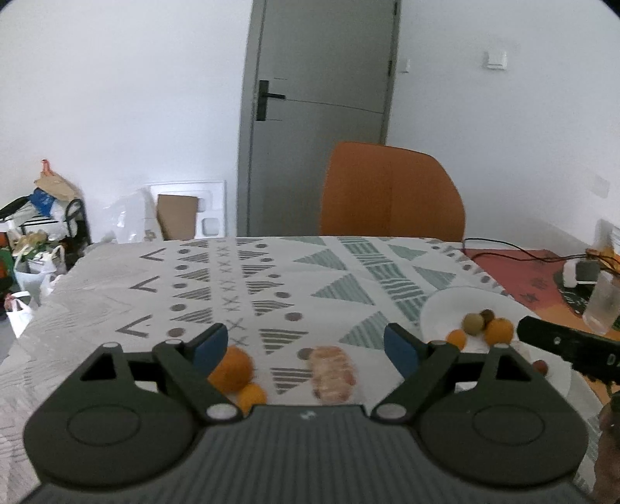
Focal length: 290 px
**Question:** Please tell me the depth of the spot at x=177, y=329 as seen from the camera. Use m. Format: JSON
**Answer:** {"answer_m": 0.272}

**Question:** Camera-to-spot at x=285, y=23 range, in m? Format: JSON
**Answer:** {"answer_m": 1.185}

**Question:** Could you estimate how far the spot at x=465, y=146 is from the camera, in m? Format: JSON
**Answer:** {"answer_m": 1.029}

